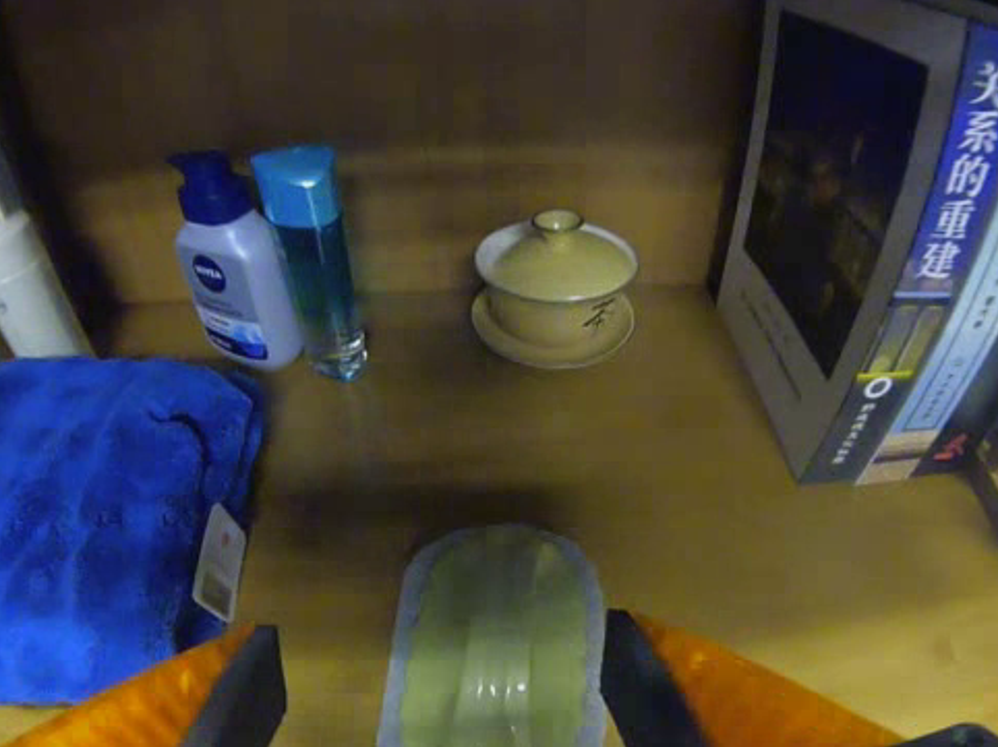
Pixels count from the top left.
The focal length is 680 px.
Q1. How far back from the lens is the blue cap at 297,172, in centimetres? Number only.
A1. 28.5

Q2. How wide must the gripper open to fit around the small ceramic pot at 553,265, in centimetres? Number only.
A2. 7.6

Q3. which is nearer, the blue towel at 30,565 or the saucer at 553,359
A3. blue towel

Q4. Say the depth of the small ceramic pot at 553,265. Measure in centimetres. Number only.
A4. 33.5

